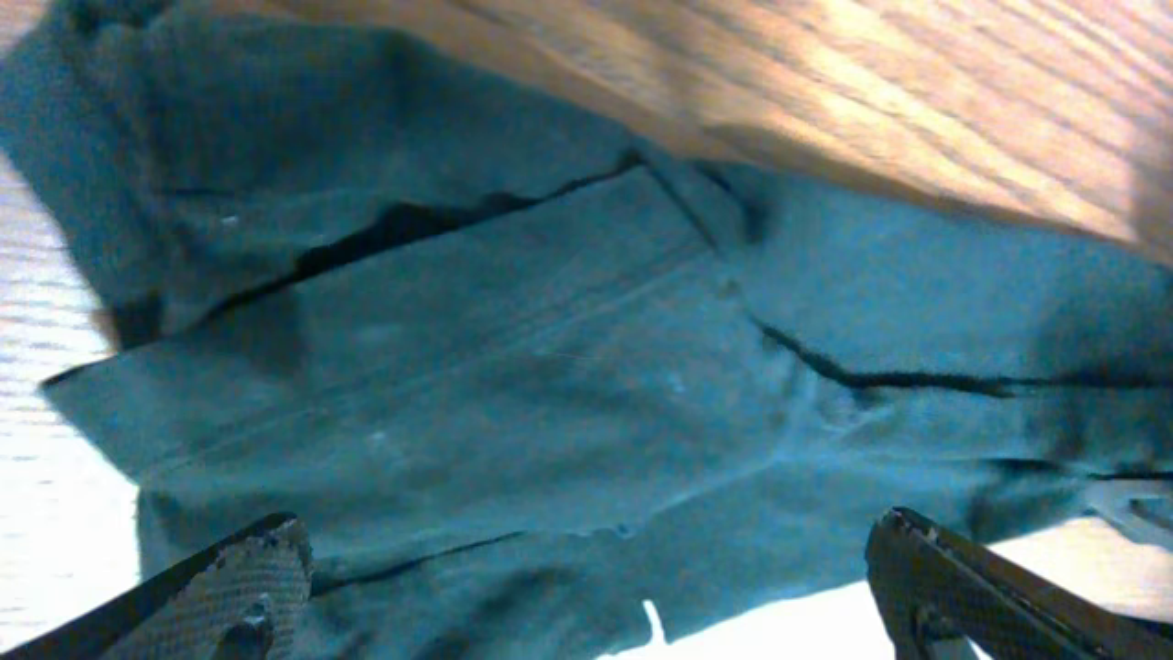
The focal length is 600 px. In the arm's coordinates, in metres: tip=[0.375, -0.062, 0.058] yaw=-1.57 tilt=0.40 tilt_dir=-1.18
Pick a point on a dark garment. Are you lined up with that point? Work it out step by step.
Dark garment: pixel (589, 367)
Spot straight below the gripper: (516, 423)
Gap right in the image ≈ 0.018 m
Gap up in the image ≈ 0.011 m
Image right, in the arm's axes = (cos(yaw), sin(yaw)) = (cos(-1.57), sin(-1.57)) = (0.001, -1.000)
Image up, in the arm's axes = (-sin(yaw), cos(yaw)) = (1.000, 0.001)
Move = gap right × image right + gap up × image up = 0.018 × (0.001, -1.000) + 0.011 × (1.000, 0.001) = (0.011, -0.018) m
New position = tip + move = (0.375, -0.062) + (0.011, -0.018) = (0.386, -0.080) m
Distance to move = √(0.011² + (-0.018)²) = 0.021 m
Lined up (within 0.02 m)? 0.021 ≥ 0.02, so no
